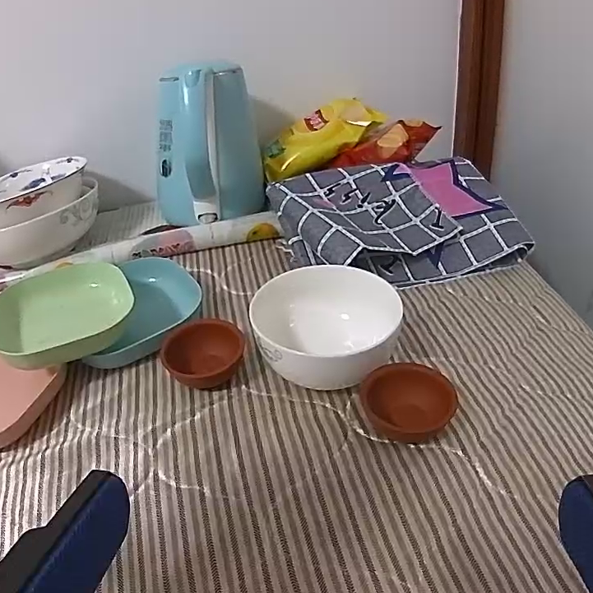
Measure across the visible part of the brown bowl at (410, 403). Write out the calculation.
Actual span: about 7.2 cm
Opposite edges: (361, 402), (457, 402)
Apparent span = 457 - 361 = 96 px
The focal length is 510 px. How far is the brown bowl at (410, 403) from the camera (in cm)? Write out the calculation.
Distance = focal length * actual span / apparent span = 510 * 7.2 / 96 = 38.2 cm
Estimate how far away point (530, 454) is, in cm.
35.7
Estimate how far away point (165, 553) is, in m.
0.29
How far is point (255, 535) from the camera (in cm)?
30.7
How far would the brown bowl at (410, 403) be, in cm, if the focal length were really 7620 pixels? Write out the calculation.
Distance = focal length * actual span / apparent span = 7620 * 7.2 / 96 = 571.5 cm
